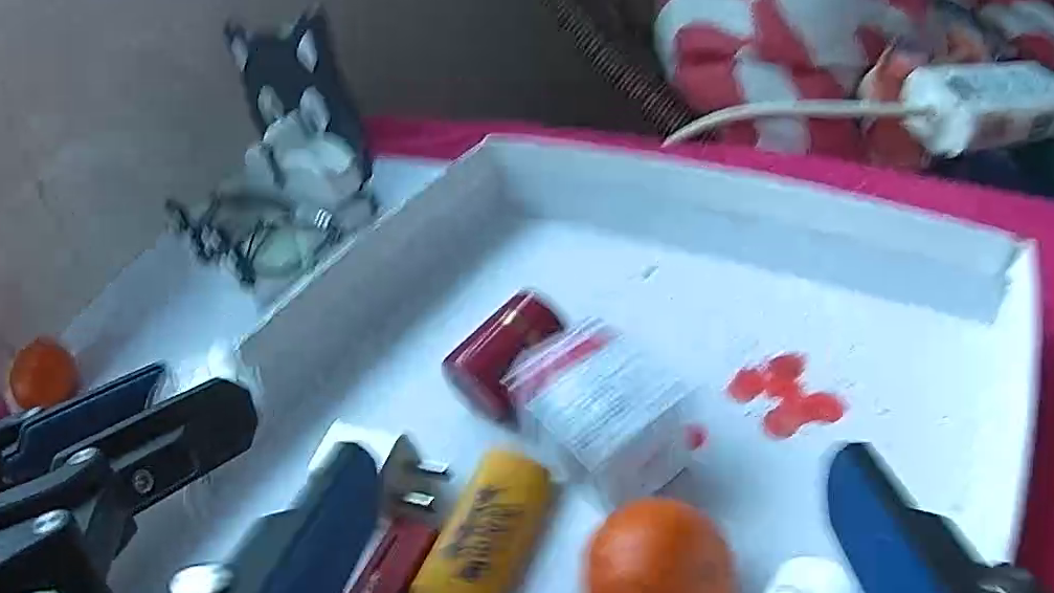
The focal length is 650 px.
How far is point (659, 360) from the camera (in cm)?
23.6
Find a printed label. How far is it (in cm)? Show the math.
Position in the image: (609, 407)
Endpoints: (553, 435), (633, 348)
Span in pixels = √((633 - 553)² + (435 - 348)²) = 118 px
Actual span ≈ 3.5 cm
Distance from the camera = focal length × actual span / span in pixels = 650 × 3.5 / 118 = 19.3 cm
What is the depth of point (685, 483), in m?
0.193
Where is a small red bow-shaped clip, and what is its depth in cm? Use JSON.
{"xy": [782, 391], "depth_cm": 21.4}
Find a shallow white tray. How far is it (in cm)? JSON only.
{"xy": [1017, 297], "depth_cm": 18.4}
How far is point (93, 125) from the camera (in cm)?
31.5
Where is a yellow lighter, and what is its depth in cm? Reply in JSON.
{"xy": [489, 548], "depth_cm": 17.2}
